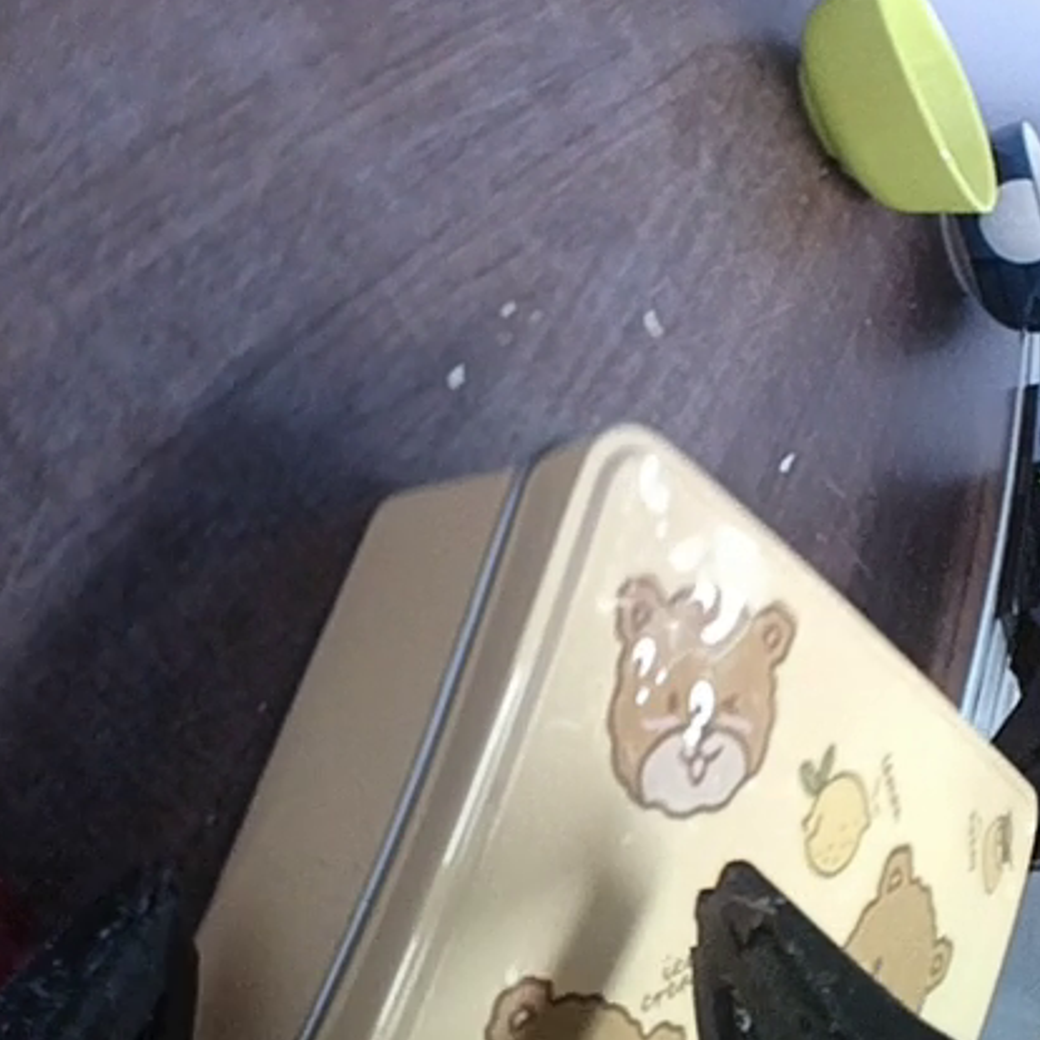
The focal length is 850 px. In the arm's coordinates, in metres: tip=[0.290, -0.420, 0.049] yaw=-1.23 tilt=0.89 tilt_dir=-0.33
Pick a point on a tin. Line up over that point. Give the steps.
Tin: pixel (616, 777)
Going straight down, the gripper lands at: (445, 910)
Offset right in the picture ≈ 0.017 m
Offset up in the picture ≈ 0.016 m
Picture right, in the arm's axes = (cos(yaw), sin(yaw)) = (cos(-1.23), sin(-1.23)) = (0.334, -0.942)
Picture up, in the arm's axes = (-sin(yaw), cos(yaw)) = (0.942, 0.334)
Move = offset right × picture right + offset up × picture up = 0.017 × (0.334, -0.942) + 0.016 × (0.942, 0.334) = (0.021, -0.011) m
Goal = tip + move = (0.290, -0.420) + (0.021, -0.011) = (0.311, -0.431) m
Length of the move = √(0.021² + (-0.011)²) = 0.024 m
Already lined up (within 0.02 m)? 0.024 ≥ 0.02, so no
